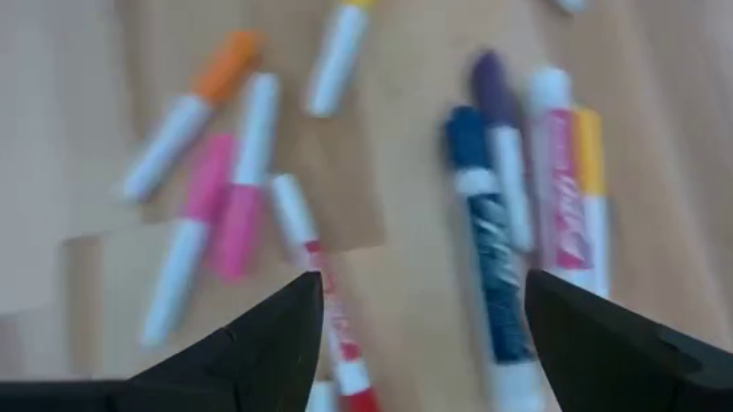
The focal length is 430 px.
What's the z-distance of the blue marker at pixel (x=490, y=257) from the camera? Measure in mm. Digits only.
162
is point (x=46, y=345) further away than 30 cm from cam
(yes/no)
no
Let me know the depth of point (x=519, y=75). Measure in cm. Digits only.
19.4
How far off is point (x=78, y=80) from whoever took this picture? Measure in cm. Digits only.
19.6
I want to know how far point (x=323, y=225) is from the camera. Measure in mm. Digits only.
182
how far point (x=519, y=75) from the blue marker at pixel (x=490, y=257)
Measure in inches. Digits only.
3.4
